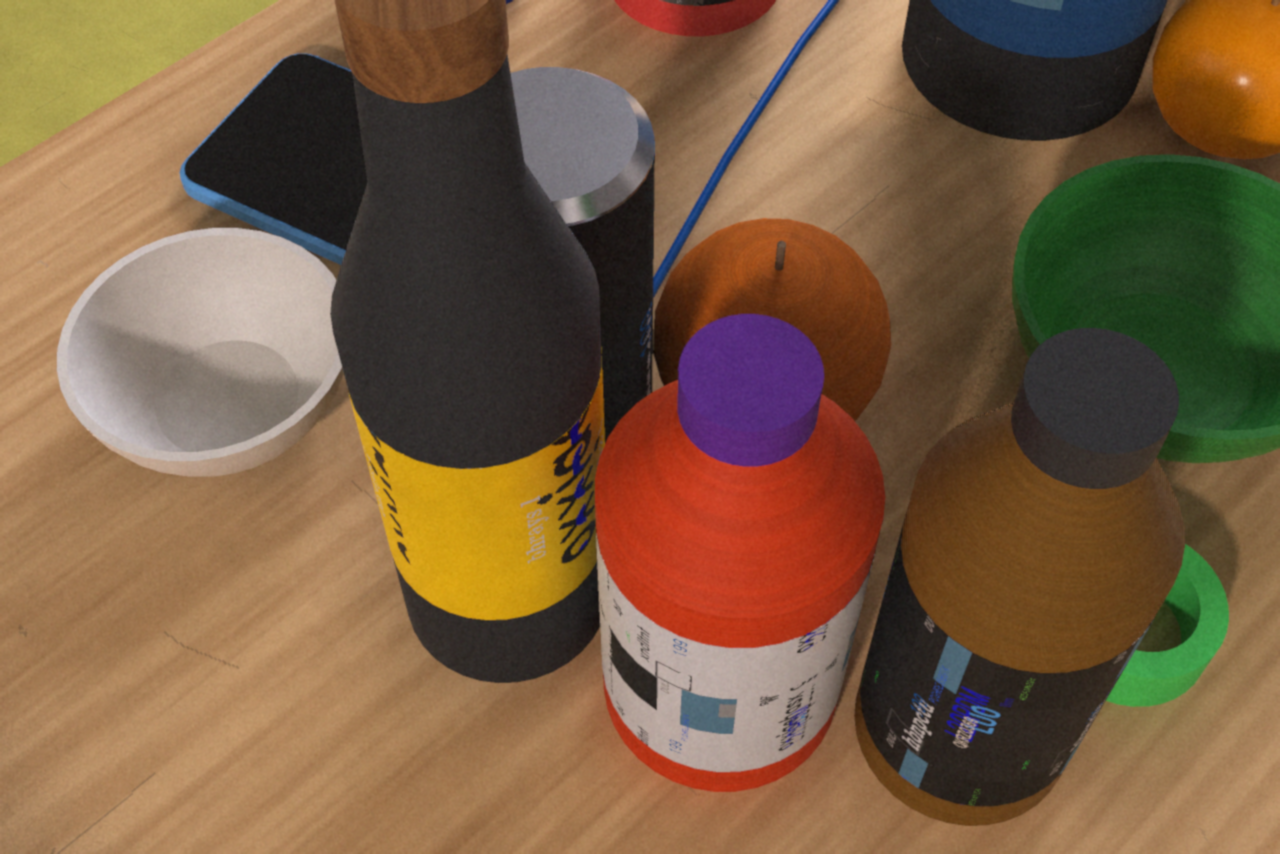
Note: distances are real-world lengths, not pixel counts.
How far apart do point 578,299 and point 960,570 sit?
100 mm

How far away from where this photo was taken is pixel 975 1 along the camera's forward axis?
1.747ft

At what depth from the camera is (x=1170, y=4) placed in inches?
24.03

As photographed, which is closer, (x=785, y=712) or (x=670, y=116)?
(x=785, y=712)

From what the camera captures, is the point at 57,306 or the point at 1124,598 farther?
the point at 57,306

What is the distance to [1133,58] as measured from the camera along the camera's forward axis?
0.553 m

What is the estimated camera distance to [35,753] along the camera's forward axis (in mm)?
444

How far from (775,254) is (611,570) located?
0.423 feet

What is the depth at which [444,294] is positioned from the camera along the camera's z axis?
12.70 inches

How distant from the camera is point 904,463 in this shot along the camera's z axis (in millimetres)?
496

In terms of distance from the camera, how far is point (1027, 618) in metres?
0.336

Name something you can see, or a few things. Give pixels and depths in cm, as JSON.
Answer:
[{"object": "bottle", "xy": [733, 558], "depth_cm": 34.4}]

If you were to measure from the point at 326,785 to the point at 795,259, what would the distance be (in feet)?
0.645

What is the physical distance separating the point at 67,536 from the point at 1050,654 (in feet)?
0.970

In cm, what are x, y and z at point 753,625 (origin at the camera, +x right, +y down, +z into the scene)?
(2.5, 4.4, 35.3)

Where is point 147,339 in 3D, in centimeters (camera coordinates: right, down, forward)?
(-15.6, -2.8, 50.8)

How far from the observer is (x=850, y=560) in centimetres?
35.4

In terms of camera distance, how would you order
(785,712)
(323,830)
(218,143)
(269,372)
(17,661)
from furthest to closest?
(218,143), (269,372), (17,661), (323,830), (785,712)
